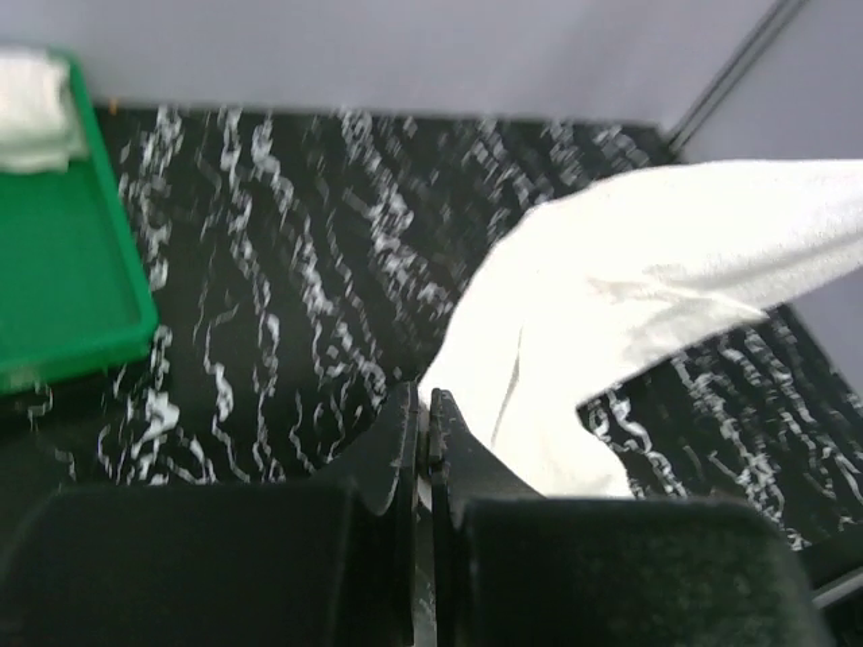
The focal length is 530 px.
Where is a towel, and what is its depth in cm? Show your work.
Location: (41, 128)
Endpoints: (43, 51), (43, 170)
Size in pixels = 170 - 51 = 119 px
True size ≈ 11.7 cm
Distance = focal length × true size / size in pixels = 530 × 11.7 / 119 = 52.1 cm
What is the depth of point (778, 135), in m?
0.850
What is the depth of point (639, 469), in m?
0.564
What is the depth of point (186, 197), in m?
0.582
